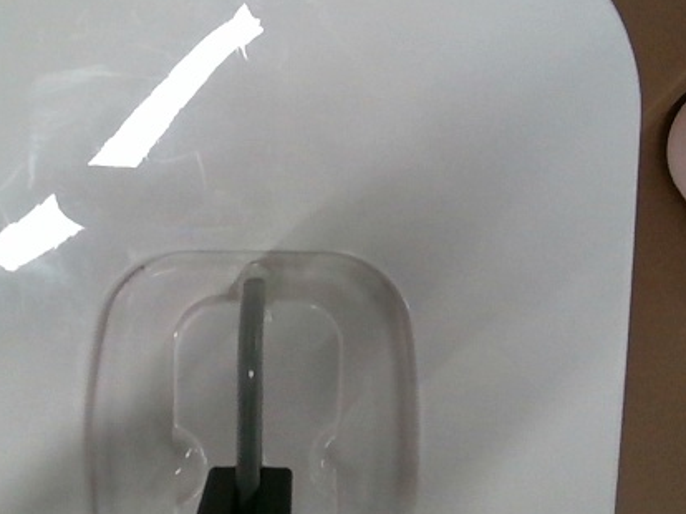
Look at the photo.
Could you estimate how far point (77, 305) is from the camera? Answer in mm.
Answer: Its depth is about 175 millimetres.
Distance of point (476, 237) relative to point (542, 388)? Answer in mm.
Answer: About 50 millimetres apart.
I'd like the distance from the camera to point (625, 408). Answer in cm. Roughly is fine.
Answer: 47 centimetres or so.
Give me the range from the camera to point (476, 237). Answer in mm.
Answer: Somewhere near 192 millimetres.
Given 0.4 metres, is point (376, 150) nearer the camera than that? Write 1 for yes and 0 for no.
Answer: 1
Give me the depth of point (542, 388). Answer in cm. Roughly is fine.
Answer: Roughly 20 centimetres from the viewpoint.
